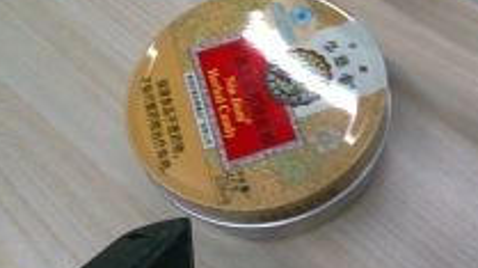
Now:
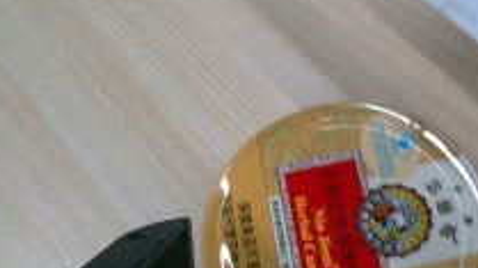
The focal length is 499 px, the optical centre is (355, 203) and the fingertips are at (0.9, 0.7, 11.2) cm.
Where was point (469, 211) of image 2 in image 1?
[364, 62]
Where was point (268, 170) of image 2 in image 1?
[182, 52]
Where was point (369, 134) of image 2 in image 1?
[270, 12]
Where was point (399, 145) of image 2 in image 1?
[297, 18]
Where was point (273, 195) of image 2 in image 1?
[187, 71]
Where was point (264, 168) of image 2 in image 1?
[178, 51]
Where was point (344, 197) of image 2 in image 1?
[252, 64]
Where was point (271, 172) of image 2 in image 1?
[184, 53]
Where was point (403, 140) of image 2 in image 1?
[301, 13]
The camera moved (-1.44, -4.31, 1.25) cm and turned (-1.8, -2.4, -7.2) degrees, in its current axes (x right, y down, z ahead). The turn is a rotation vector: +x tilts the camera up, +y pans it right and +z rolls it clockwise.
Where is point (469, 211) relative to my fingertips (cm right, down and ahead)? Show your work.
Match in image 1: (364, 62)
Lens distortion: small
Without the rotation = (364, 62) rotated by (1.8, 2.4, 7.2) degrees = (404, 48)
Shift in y = 48 - 211 = -163 px
Pixels from centre = 48 - 203 = -155 px
Depth = (focal length · move down - pixels from centre · move ahead) / shift = (499 · (-4.31) - (-155) · 1.25) / (-163) = (-2150.69 - (-193.75)) / (-163) = -1956.94 / (-163) = 12.0 cm
Right of the camera = (x - centre x) · depth / focal length = (469 - 355) · 12.0 / 499 = 2.7 cm
Down from the camera = (y - centre y) · depth / focal length = (211 - 203) · 12.0 / 499 = 0.2 cm
Offset = (right, down, depth) - fingertips = (2.7, 0.2, 12.0) - (0.9, 0.7, 11.2) = (1.8, -0.5, 0.8) cm
Between the fingers? maybe
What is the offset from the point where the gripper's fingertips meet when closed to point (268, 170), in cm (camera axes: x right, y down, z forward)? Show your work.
Match in image 1: (182, 52)
Lens distortion: small
Without the rotation = (182, 52) rotated by (1.8, 2.4, 7.2) degrees = (224, 18)
Shift in y = 18 - 170 = -152 px
Pixels from centre = 18 - 203 = -185 px
Depth = (focal length · move down - pixels from centre · move ahead) / shift = (499 · (-4.31) - (-185) · 1.25) / (-152) = (-2150.69 - (-231.25)) / (-152) = -1919.44 / (-152) = 12.6 cm
Right of the camera = (x - centre x) · depth / focal length = (268 - 355) · 12.6 / 499 = -2.2 cm
Down from the camera = (y - centre y) · depth / focal length = (170 - 203) · 12.6 / 499 = -0.8 cm
Offset = (right, down, depth) - fingertips = (-2.2, -0.8, 12.6) - (0.9, 0.7, 11.2) = (-3.1, -1.5, 1.4) cm
Between the fingers? no
